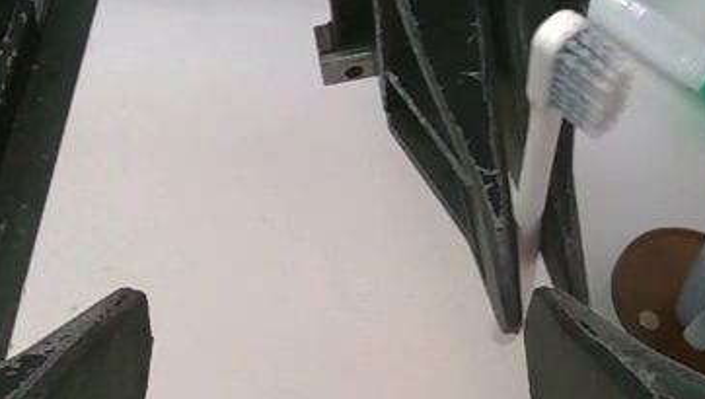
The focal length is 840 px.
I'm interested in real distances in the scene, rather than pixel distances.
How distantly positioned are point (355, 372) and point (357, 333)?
0.023 m

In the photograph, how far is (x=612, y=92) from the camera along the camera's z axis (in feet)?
0.486

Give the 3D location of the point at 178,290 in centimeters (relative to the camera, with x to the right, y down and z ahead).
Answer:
(-9.3, 4.9, 44.6)

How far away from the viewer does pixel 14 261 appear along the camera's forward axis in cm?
44.5

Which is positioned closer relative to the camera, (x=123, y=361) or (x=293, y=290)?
(x=123, y=361)

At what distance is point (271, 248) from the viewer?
1.550ft

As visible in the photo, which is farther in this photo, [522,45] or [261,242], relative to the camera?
[261,242]

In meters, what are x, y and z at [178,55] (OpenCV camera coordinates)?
(-0.115, -0.094, 0.553)

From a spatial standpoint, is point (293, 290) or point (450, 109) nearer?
point (450, 109)

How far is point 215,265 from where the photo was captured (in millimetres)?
459

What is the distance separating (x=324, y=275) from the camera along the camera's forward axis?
46.8 centimetres

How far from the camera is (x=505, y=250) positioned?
213 millimetres

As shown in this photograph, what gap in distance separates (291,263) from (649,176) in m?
0.254

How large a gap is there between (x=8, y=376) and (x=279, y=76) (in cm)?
46.7

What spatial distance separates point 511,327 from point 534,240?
0.027 m

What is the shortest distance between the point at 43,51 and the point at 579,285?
43.3 cm

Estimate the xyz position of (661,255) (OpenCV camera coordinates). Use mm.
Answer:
(178, 33, 486)

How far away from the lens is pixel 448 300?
472 millimetres

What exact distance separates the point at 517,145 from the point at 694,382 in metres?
0.109

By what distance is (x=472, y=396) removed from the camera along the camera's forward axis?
1.437 ft

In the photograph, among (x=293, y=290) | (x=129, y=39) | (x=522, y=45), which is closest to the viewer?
(x=522, y=45)

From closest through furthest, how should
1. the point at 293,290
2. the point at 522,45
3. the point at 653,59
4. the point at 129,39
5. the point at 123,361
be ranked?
1. the point at 123,361
2. the point at 522,45
3. the point at 293,290
4. the point at 129,39
5. the point at 653,59

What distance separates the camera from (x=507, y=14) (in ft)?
0.642
